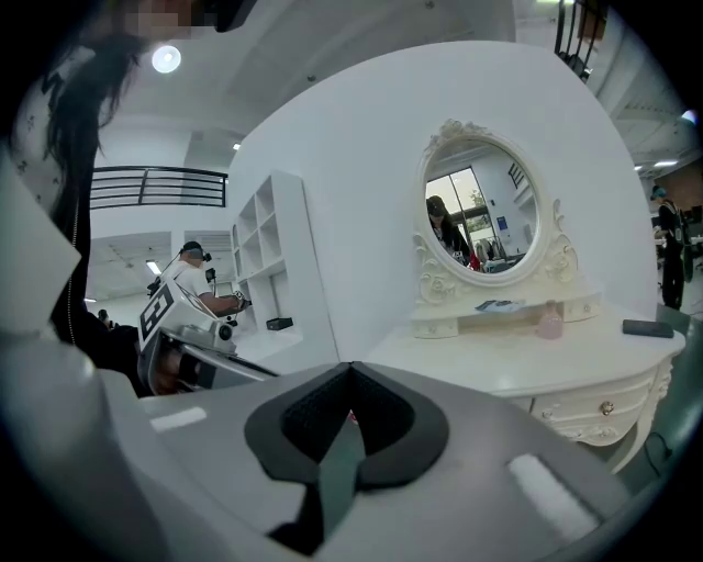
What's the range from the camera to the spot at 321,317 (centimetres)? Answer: 106.8 cm
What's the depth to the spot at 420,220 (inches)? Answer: 25.6 in
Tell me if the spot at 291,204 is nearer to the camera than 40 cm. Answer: No
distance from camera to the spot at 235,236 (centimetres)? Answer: 147.5 cm
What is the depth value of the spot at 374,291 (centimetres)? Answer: 88.7 cm
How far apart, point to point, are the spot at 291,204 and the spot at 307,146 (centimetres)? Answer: 52.4 cm
